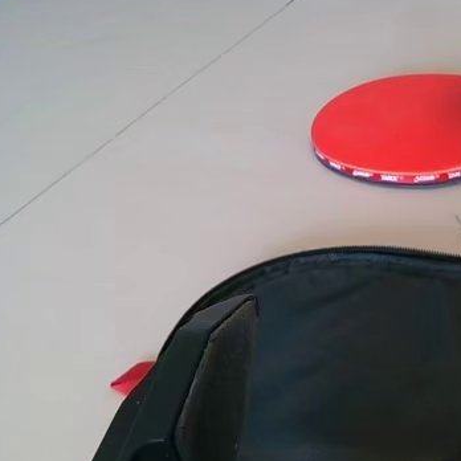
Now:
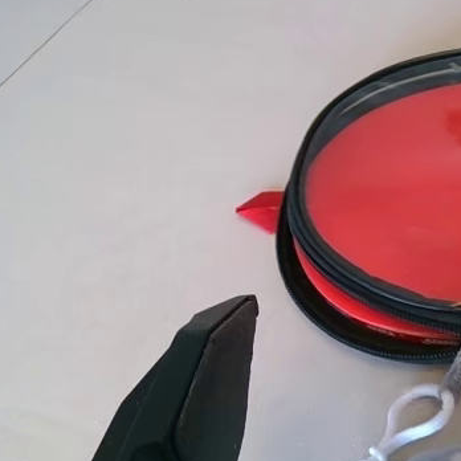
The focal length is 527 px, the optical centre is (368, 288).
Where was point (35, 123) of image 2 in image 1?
[39, 260]
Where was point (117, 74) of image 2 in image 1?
[125, 219]
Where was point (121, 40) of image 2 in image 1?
[132, 187]
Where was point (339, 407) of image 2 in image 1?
out of view
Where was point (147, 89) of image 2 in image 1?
[154, 235]
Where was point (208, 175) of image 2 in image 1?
hidden
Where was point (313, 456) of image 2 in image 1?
out of view
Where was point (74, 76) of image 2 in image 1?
[83, 216]
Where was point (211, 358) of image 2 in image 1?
on the gripper
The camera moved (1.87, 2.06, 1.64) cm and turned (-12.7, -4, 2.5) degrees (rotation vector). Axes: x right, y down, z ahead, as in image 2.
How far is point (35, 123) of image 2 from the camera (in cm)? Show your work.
Same point in image 1: (39, 260)
Lens distortion: small
Without the rotation = (39, 260) rotated by (12.7, 4, -2.5) degrees = (75, 157)
Shift in x = 75 − 35 = 40 px
Pixels from centre = 75 − 368 = -293 px
Depth = (focal length × move right − pixels from centre × move ahead) ÷ shift = (527 × 1.87 − (-293) × 1.64) ÷ 40 = (985.49 − (-480.52)) ÷ 40 = 1466.01 ÷ 40 = 36.7 cm
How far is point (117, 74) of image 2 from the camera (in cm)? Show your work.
Same point in image 1: (125, 219)
Lens distortion: small
Without the rotation = (125, 219) rotated by (12.7, 4, -2.5) degrees = (152, 109)
Shift in x = 152 − 117 = 35 px
Pixels from centre = 152 − 368 = -216 px
Depth = (focal length × move right − pixels from centre × move ahead) ÷ shift = (527 × 1.87 − (-216) × 1.64) ÷ 35 = (985.49 − (-354.24)) ÷ 35 = 1339.73 ÷ 35 = 38.3 cm
